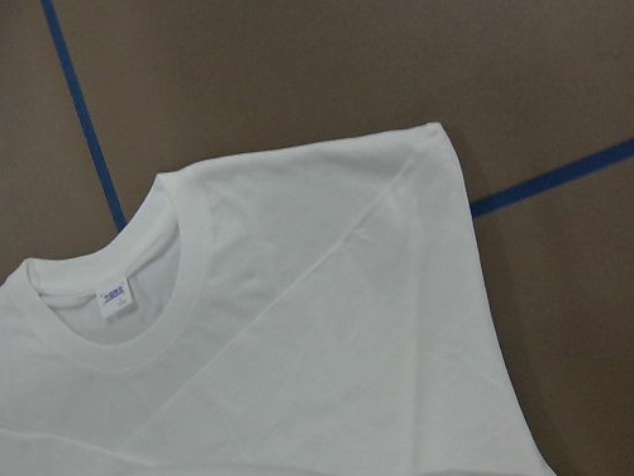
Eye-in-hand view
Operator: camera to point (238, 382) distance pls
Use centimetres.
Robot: 42.0cm.
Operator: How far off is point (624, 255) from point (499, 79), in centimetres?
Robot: 13.0cm.
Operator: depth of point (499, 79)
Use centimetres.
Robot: 35.9cm.
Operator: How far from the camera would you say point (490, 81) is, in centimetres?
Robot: 36.1cm.
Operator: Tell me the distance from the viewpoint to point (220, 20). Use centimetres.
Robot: 42.4cm.
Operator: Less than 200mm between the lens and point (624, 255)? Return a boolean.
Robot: False
